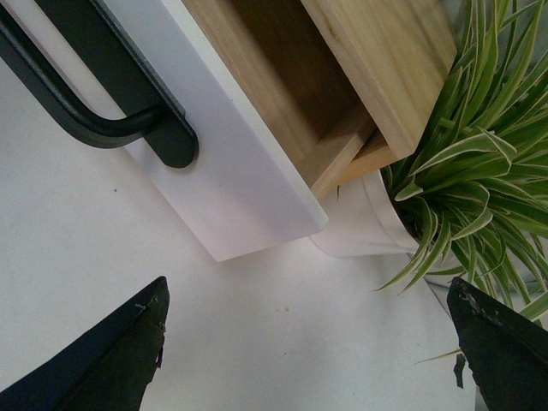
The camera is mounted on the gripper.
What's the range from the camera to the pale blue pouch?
Not visible
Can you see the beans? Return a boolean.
False
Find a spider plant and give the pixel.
(480,171)
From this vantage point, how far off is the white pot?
14.4 inches
